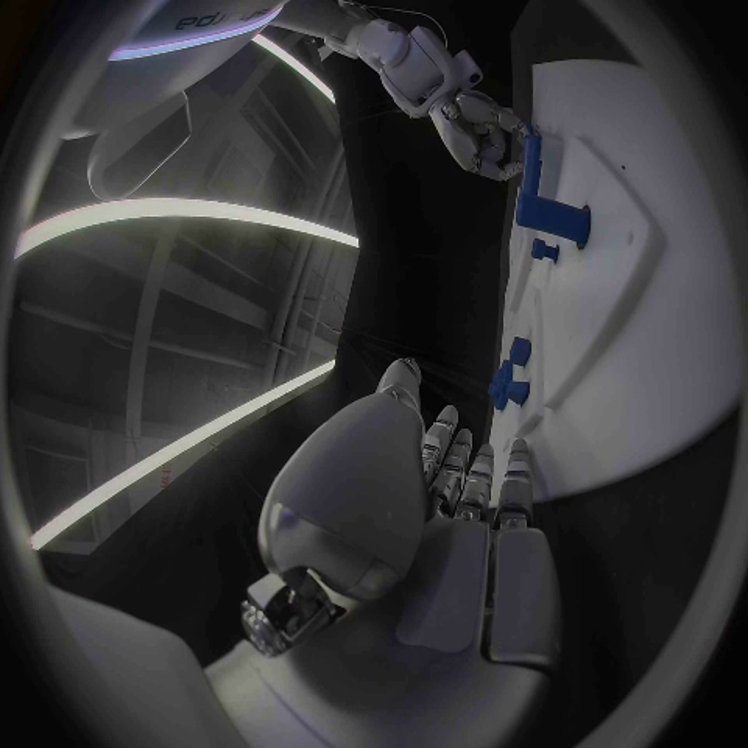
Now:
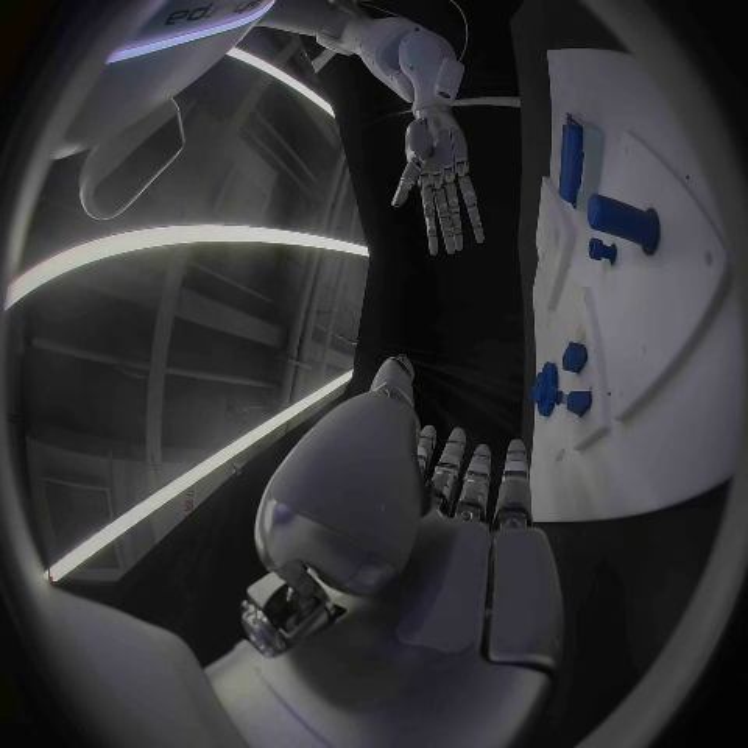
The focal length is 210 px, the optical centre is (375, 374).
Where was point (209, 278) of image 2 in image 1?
[199, 253]
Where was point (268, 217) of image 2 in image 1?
[262, 198]
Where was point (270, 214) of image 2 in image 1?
[264, 195]
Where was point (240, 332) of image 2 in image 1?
[226, 311]
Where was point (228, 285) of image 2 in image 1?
[217, 263]
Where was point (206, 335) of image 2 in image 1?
[192, 311]
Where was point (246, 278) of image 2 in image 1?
[236, 257]
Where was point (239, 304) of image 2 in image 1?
[226, 283]
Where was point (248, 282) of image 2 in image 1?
[237, 262]
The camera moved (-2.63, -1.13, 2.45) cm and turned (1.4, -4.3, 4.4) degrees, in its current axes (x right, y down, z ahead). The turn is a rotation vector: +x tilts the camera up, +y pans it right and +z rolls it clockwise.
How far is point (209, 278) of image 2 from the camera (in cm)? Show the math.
Match in image 1: (199, 253)
Lens distortion: too large to triangulate
Depth by eye ≈ 161.0 cm
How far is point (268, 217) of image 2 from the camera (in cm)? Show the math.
Match in image 1: (262, 198)
Lens distortion: too large to triangulate
Depth by eye ≈ 204.9 cm
